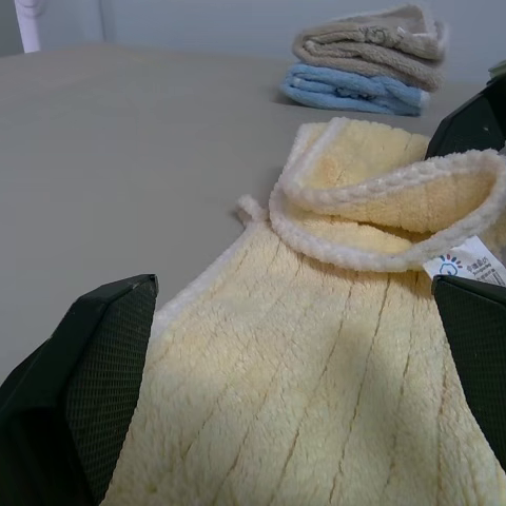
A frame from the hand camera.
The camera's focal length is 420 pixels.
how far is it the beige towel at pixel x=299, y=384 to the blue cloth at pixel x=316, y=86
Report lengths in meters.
My estimate is 0.361m.
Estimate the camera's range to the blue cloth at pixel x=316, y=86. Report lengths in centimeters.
I'd estimate 42.0cm.
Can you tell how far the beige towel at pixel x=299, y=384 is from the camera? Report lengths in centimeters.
I'd estimate 13.3cm.
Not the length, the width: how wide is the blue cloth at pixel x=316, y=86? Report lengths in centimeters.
I'd put it at 3.4cm.
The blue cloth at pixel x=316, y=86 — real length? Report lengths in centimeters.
Best guess, 14.3cm.
